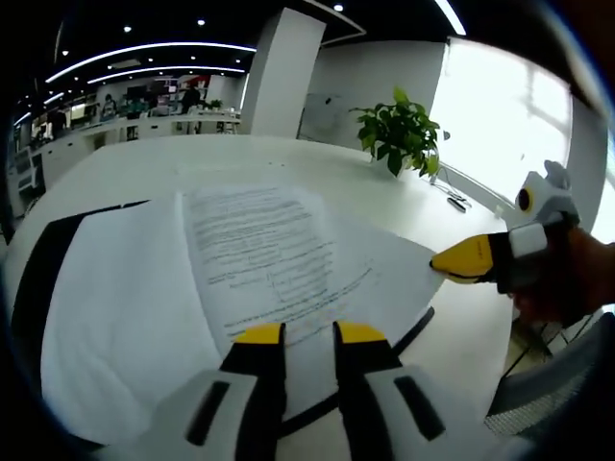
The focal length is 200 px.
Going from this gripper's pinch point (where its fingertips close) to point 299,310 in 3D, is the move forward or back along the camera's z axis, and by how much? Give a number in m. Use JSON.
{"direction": "forward", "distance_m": 0.027}

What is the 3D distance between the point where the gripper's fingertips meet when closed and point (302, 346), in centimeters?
2.0

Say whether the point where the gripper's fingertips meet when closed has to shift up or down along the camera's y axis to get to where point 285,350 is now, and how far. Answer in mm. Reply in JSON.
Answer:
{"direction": "down", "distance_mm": 19}

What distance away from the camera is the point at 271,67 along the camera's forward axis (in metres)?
1.99

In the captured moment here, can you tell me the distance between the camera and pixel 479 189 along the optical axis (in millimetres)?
1534

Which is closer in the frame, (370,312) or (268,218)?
(370,312)

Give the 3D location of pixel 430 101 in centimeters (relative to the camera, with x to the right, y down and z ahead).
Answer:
(146.2, -155.5, 174.2)

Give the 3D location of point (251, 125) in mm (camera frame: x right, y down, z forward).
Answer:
(-782, -1407, 2374)

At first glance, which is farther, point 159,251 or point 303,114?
point 303,114

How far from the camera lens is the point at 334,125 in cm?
287.6

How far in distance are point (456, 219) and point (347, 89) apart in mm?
3012

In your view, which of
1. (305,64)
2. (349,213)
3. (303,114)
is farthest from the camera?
(303,114)

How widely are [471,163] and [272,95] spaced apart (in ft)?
8.53

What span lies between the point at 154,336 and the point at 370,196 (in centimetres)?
46.2

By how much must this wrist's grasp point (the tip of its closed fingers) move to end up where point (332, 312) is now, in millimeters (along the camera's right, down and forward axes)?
(14, 5, 30)

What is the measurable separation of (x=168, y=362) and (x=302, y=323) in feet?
0.32

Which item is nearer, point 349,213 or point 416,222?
point 349,213

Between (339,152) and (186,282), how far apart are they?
1.00 metres

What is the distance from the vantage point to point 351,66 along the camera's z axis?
2.48 meters

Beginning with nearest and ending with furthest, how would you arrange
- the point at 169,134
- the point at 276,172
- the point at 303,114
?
the point at 276,172, the point at 169,134, the point at 303,114

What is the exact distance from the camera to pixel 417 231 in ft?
1.14

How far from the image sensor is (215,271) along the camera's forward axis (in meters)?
0.15

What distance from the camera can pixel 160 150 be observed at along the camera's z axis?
481 millimetres

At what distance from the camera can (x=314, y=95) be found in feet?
10.05

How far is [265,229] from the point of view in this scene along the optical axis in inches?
8.79

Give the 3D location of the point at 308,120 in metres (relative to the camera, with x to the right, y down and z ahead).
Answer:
(-0.013, -1.966, 3.250)

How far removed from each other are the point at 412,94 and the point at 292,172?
2515 millimetres
